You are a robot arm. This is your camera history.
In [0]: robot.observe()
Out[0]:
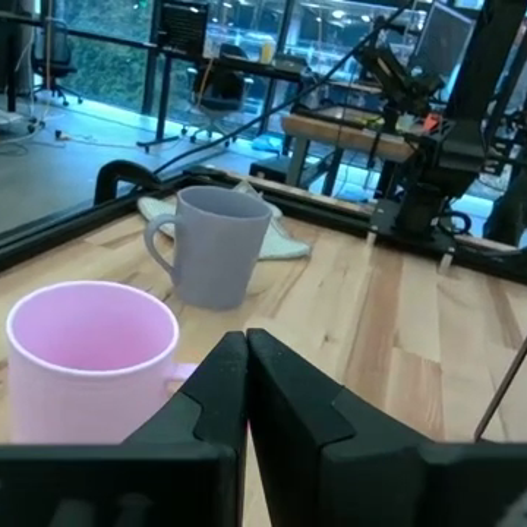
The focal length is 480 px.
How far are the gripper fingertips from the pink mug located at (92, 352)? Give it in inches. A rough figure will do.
About 8 inches
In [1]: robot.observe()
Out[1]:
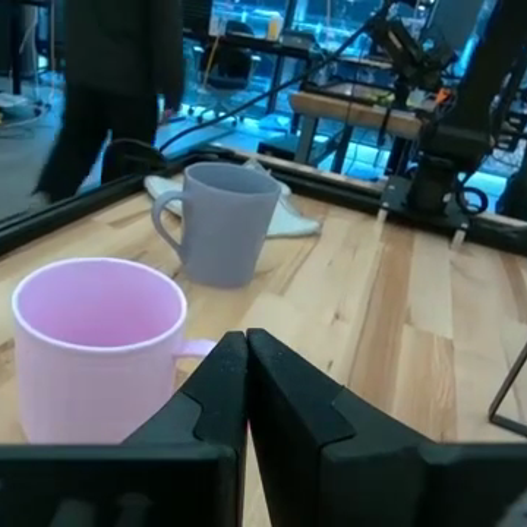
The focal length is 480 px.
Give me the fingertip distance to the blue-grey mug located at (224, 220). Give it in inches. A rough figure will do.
About 12 inches
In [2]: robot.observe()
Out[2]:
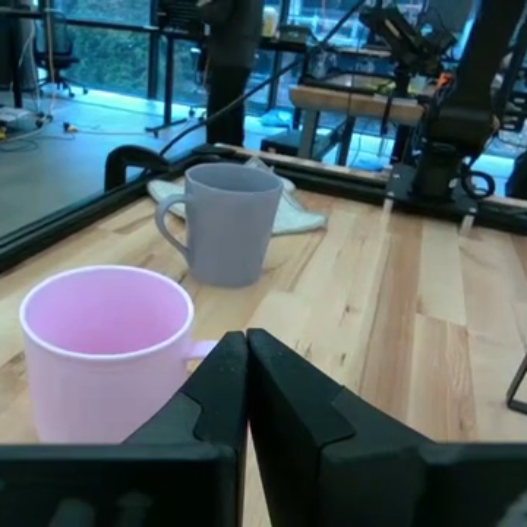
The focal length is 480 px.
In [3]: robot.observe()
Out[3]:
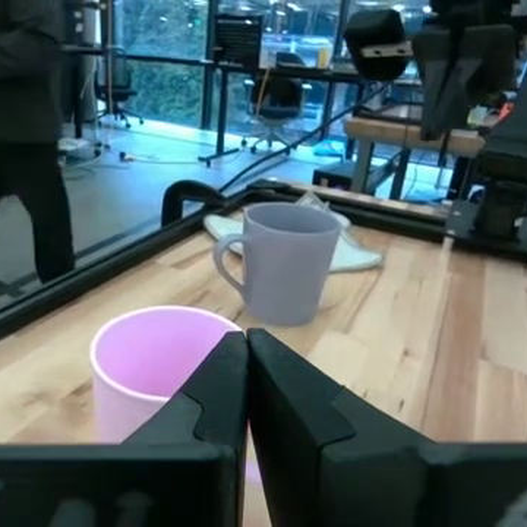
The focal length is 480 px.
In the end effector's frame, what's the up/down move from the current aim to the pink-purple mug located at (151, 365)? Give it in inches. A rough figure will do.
4 inches down
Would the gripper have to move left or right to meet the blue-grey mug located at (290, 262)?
Right
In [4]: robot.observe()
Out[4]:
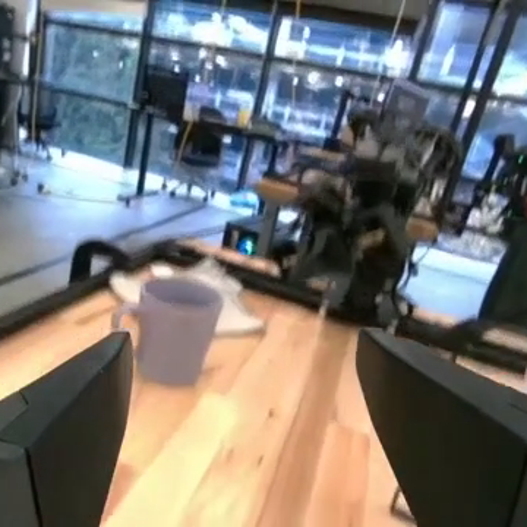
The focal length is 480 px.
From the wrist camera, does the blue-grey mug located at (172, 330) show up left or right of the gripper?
Left
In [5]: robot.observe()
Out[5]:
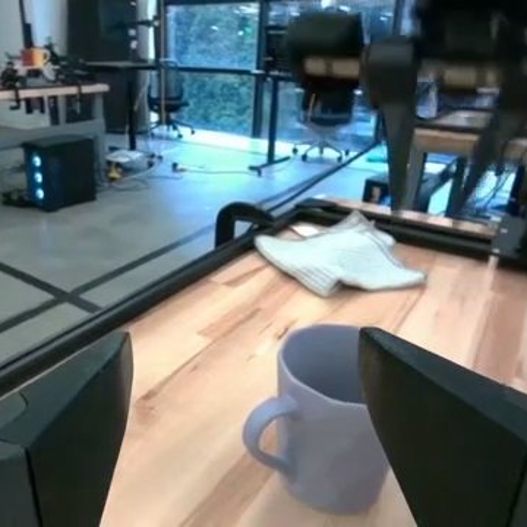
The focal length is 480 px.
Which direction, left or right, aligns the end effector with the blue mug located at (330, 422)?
Right
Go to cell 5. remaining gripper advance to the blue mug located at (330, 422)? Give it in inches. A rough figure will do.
About 5 inches
